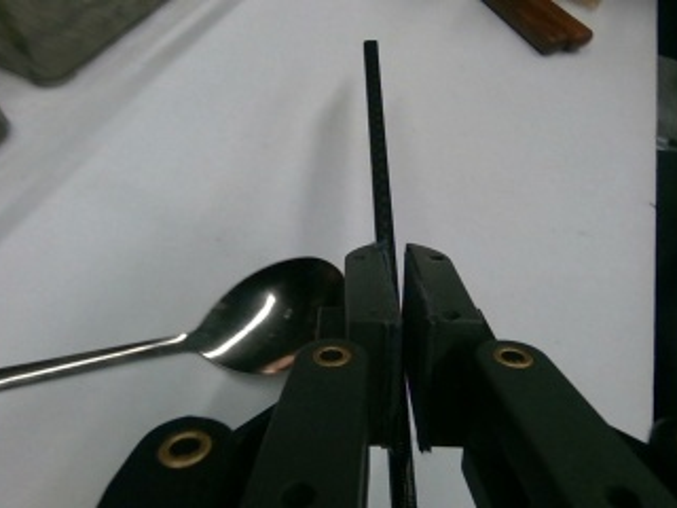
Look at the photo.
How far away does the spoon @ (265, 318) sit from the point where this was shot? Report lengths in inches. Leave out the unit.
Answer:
5.6
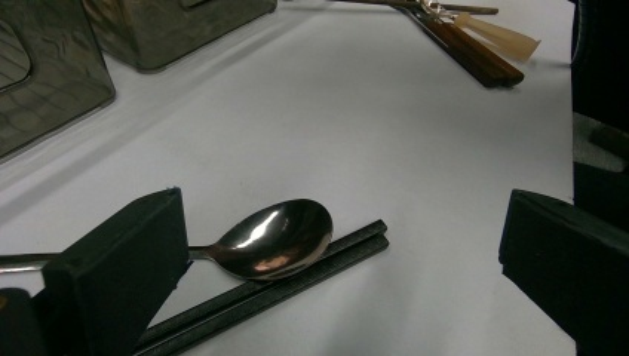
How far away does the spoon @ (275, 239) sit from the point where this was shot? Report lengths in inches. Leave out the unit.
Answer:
5.4
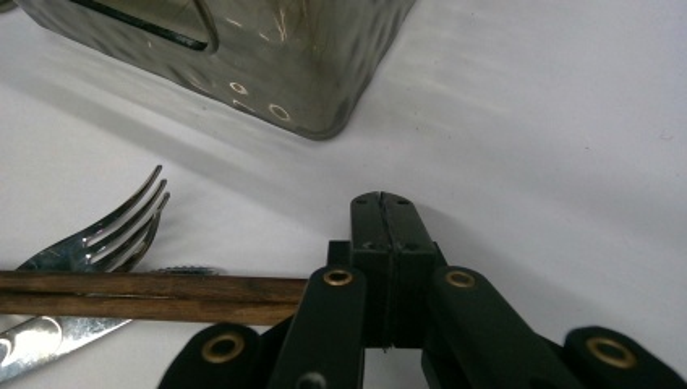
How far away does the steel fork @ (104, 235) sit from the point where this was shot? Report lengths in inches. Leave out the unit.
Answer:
4.6
